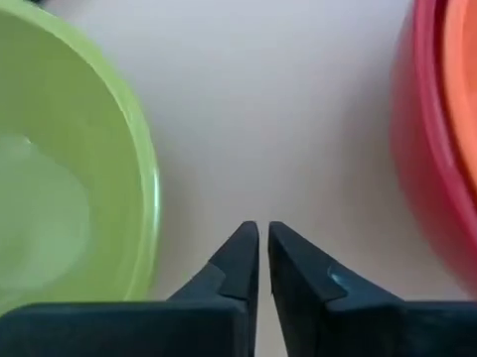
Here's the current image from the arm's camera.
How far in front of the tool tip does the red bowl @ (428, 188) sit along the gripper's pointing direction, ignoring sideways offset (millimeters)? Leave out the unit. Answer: 9
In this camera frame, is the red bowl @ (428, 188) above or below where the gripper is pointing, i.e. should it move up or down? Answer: up
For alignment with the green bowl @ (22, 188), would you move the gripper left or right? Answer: left
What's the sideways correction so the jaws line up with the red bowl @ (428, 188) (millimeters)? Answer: right by 59
